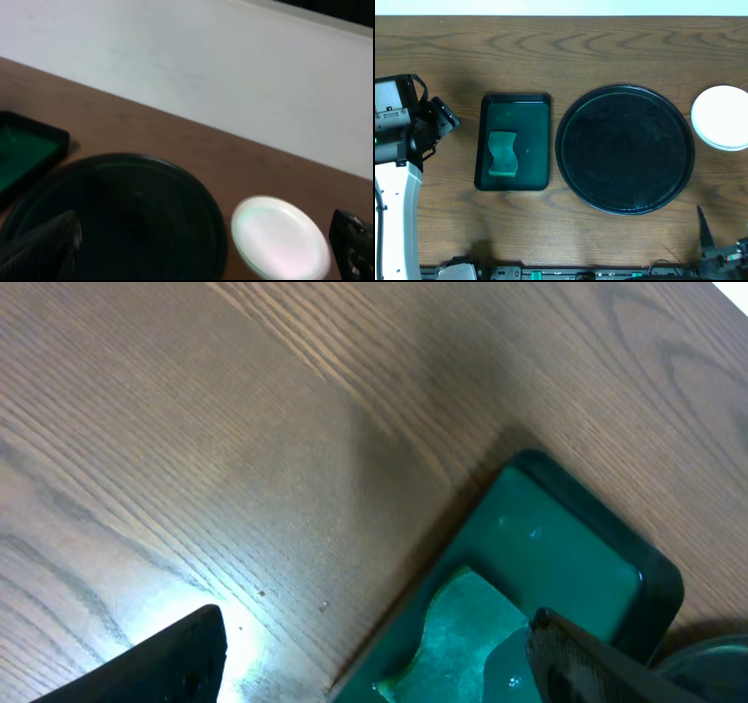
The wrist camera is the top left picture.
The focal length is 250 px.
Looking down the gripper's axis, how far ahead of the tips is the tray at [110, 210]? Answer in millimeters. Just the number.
295
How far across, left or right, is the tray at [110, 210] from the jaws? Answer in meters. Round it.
left 0.17
